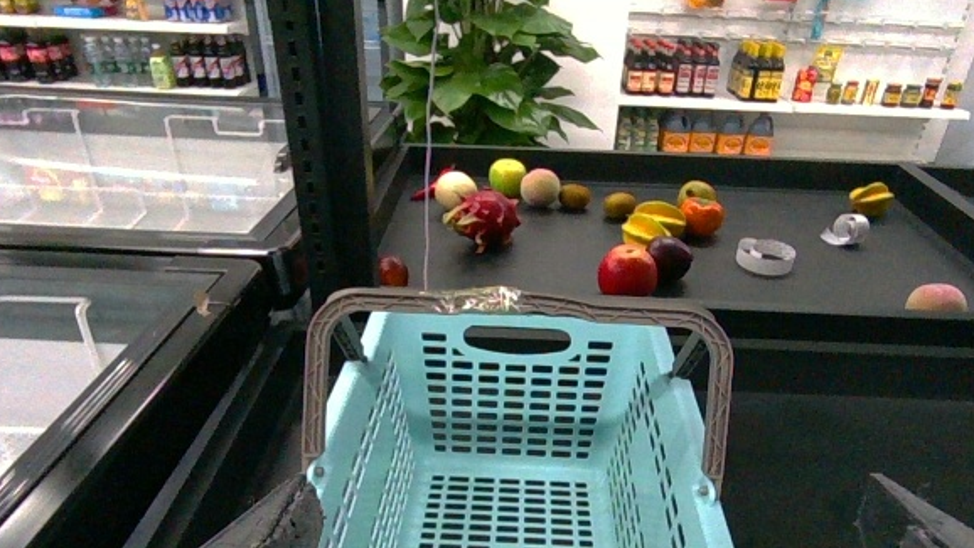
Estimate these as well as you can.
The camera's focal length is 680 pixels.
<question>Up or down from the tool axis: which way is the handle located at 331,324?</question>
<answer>Move the gripper down.</answer>
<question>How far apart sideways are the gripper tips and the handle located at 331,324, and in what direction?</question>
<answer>About 13.5 cm to the left, I think.</answer>
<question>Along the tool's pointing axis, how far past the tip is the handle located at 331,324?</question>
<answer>Roughly 33.6 cm.</answer>
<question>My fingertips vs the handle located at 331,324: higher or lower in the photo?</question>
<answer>In the photo, the fingertips appear lower than the handle located at 331,324.</answer>
